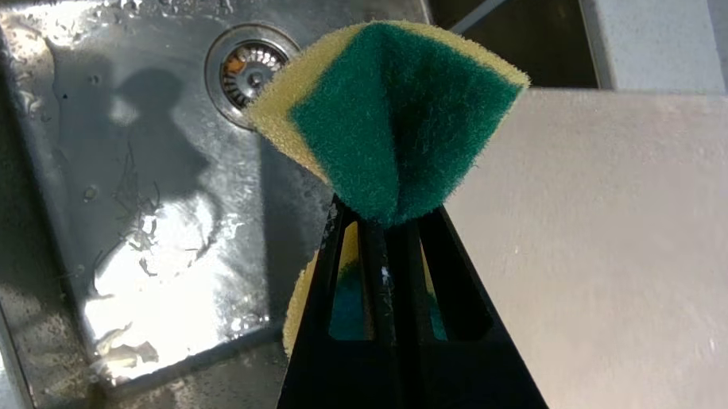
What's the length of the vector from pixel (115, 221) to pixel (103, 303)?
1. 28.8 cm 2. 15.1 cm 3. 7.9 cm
3
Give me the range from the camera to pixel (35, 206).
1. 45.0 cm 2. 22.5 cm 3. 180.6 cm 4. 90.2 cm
1
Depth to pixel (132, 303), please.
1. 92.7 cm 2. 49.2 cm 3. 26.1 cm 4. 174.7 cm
2
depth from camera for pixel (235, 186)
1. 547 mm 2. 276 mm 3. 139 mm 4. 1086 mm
1
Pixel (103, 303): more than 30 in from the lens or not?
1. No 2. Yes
1
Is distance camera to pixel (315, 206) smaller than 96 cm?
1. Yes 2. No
1
